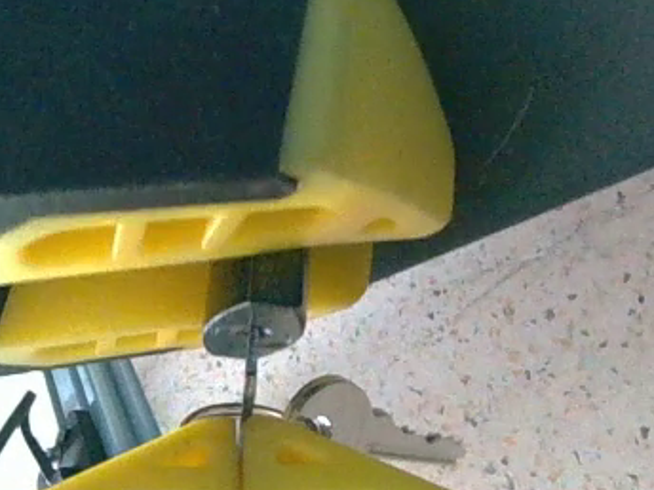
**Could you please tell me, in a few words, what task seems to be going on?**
Handling a key at a lock

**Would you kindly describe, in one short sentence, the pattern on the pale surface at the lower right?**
It is pale and pinkish with many small dark and brownish speckles.

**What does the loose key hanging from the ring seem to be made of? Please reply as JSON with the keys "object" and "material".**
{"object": "key", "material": "metal"}

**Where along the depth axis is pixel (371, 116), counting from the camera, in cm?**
Pixel (371, 116) sits 8.3 centimeters from the camera.

